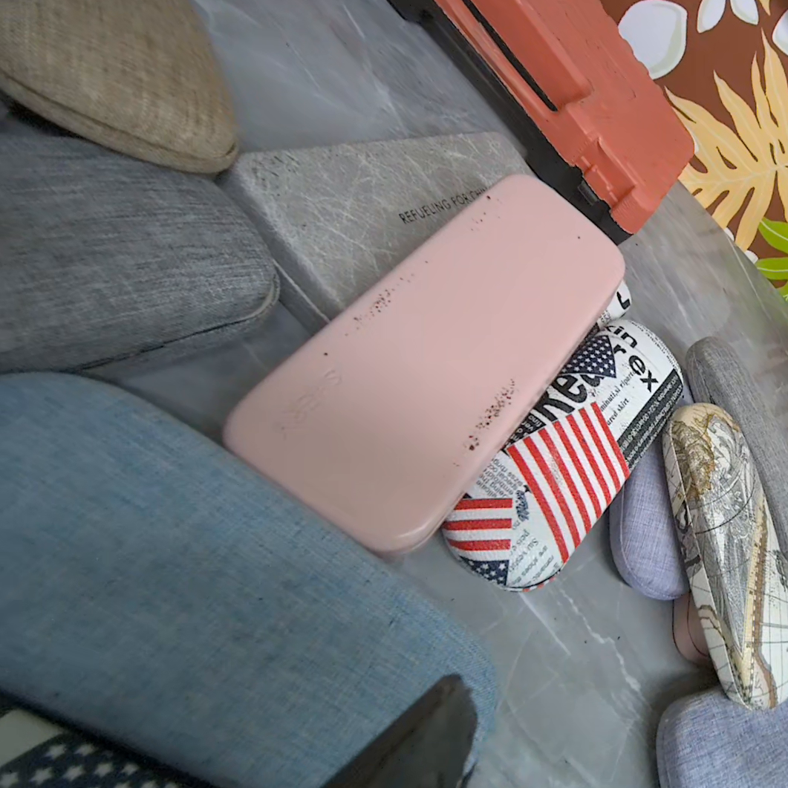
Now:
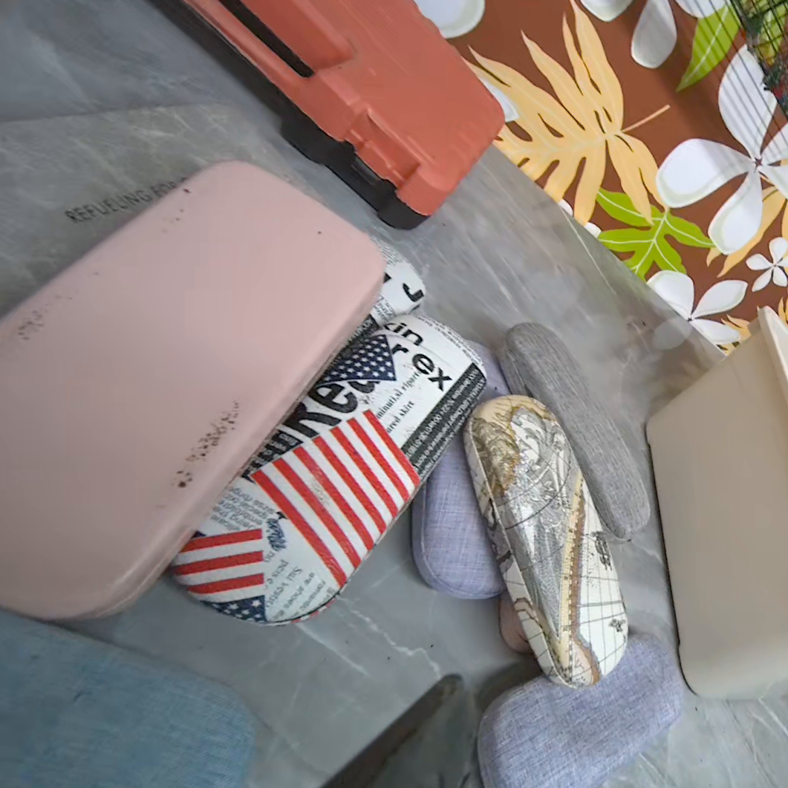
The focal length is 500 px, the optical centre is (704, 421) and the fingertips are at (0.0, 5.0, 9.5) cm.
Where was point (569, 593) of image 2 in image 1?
[753, 608]
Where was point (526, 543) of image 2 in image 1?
[716, 550]
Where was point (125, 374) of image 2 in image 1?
[440, 347]
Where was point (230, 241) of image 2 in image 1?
[516, 240]
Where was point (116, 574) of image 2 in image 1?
[422, 519]
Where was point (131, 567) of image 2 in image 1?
[433, 515]
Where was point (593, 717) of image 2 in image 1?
[761, 746]
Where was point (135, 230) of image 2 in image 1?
[453, 228]
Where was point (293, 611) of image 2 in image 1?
[527, 579]
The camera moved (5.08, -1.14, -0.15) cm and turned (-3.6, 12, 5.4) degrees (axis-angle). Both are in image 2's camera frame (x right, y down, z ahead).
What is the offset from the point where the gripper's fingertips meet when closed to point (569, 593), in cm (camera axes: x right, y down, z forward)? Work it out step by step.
Match in image 1: (753, 608)
Lens distortion: small
With the camera's turn undone = (753, 608) rotated by (3.6, -12, -5.4) degrees = (664, 572)
Disparity in x = 664 - 569 = 95 px
Pixels from centre = 664 - 704 = -40 px
Depth = (focal length * move right - pixels from centre * move ahead) / disparity = (500 * 5.08 - (-40) * (-0.15)) / 95 = (2540 - 6) / 95 = 2534 / 95 = 26.7 cm
Right of the camera: about -7.1 cm
Down from the camera: about 8.5 cm
From the fingertips = (right, down, depth) - fingertips = (-7.1, 8.5, 26.7) - (0.0, 5.0, 9.5) = (-7.1, 3.5, 17.2) cm
Would the fingertips close on that exact spot? no
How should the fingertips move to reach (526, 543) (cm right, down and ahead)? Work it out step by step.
Match in image 1: (716, 550)
Lens distortion: small
With the camera's turn undone = (716, 550) rotated by (3.6, -12, -5.4) degrees = (622, 522)
Disparity in x = 622 - 526 = 96 px
Pixels from centre = 622 - 704 = -82 px
Depth = (focal length * move right - pixels from centre * move ahead) / disparity = (500 * 5.08 - (-82) * (-0.15)) / 96 = (2540 - 12.3) / 96 = 2527.7 / 96 = 26.3 cm
Right of the camera: about -9.4 cm
Down from the camera: about 6.0 cm
From the fingertips = (right, down, depth) - fingertips = (-9.4, 6.0, 26.3) - (0.0, 5.0, 9.5) = (-9.4, 1.0, 16.8) cm
Would the fingertips close on that exact spot? no
